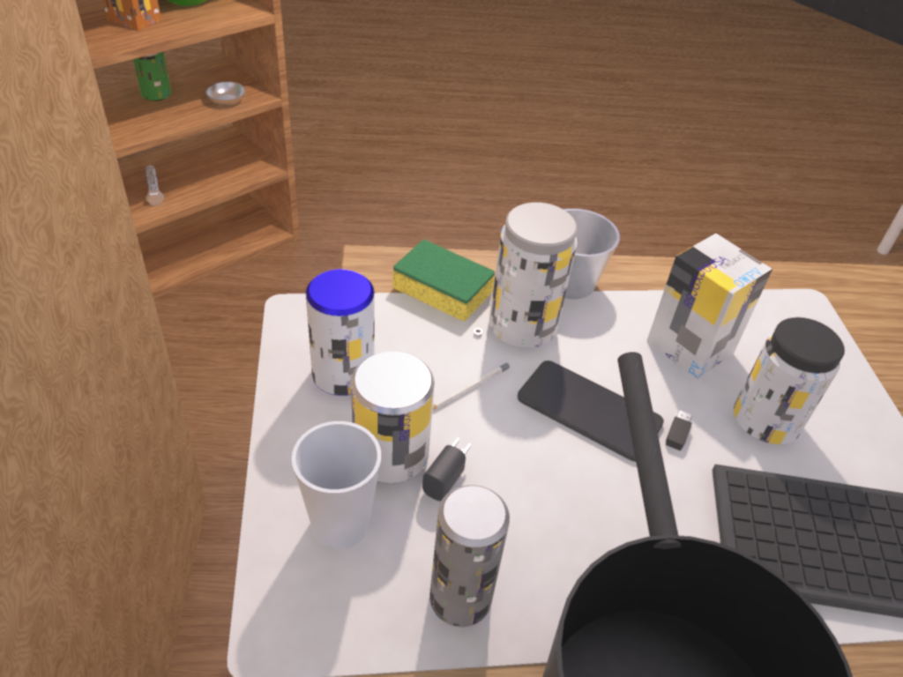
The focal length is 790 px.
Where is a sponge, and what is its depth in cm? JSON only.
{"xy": [443, 279], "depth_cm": 91.5}
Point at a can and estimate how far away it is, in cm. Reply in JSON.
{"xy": [467, 554], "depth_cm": 57.2}
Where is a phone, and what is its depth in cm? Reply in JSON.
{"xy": [581, 406], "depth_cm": 82.7}
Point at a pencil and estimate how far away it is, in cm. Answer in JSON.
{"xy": [471, 386], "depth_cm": 83.9}
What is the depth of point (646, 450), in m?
0.641
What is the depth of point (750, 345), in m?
0.922
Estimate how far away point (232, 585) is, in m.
1.311
